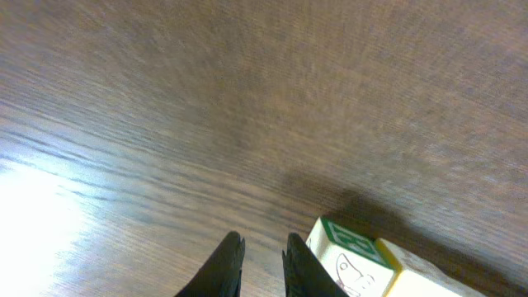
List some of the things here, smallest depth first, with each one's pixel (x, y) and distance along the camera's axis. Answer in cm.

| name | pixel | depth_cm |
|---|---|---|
| yellow and white box | [416, 276] | 10.2 |
| green and white box | [352, 260] | 10.3 |

